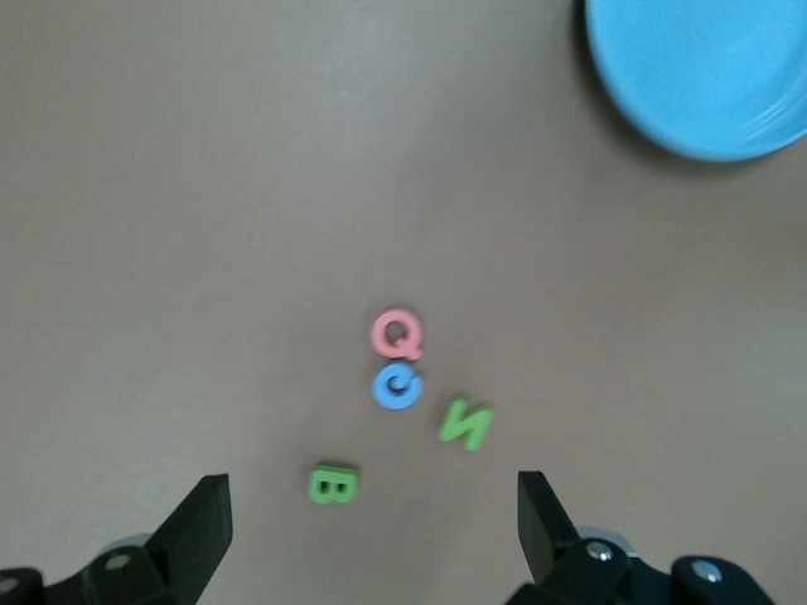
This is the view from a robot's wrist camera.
forward distance from the jaw tips along the approach axis to the blue plate at (708, 74) (cm) = 18.6
remaining stroke from the fingertips to the green letter at (458, 422) (cm) = 17.1
the green letter at (458, 422) sideways distance from gripper (cm; count right as positive) = +4.9
EE-frame vertical error the blue plate at (708, 74) (cm; count up as positive) = +19.5
lateral gap from the gripper to the blue plate at (708, 74) (cm; use signs: + is right) = +21.7
